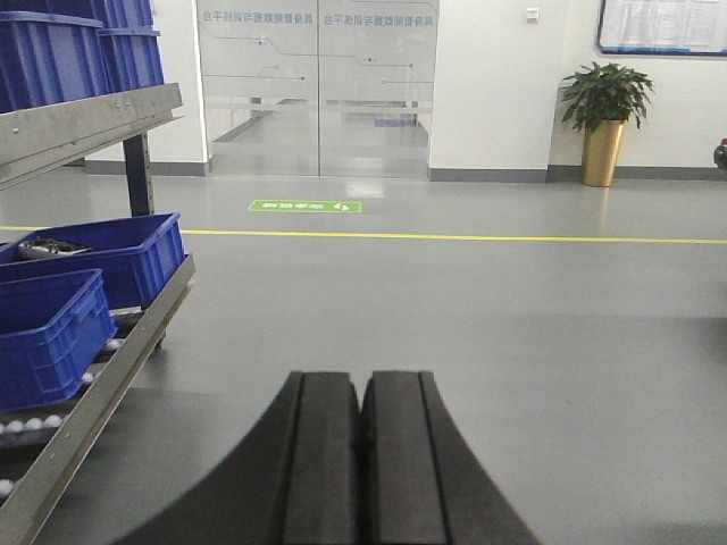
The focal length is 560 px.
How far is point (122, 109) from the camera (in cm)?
124.6
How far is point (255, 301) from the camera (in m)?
2.294
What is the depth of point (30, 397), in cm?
104.6
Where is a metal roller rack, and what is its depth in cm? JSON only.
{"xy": [41, 139], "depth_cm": 91.6}
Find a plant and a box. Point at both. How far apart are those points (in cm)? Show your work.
Plant: pixel (611, 91), depth ~ 409.4 cm
Box: pixel (57, 324), depth ~ 105.6 cm
Gap in the image plane ~ 274.9 cm
Depth gap = 409.4 - 105.6 = 303.8 cm
Total distance = sqrt(gap in the image plane**2 + depth gap**2) = sqrt(274.9**2 + 303.8**2) = 409.7 cm
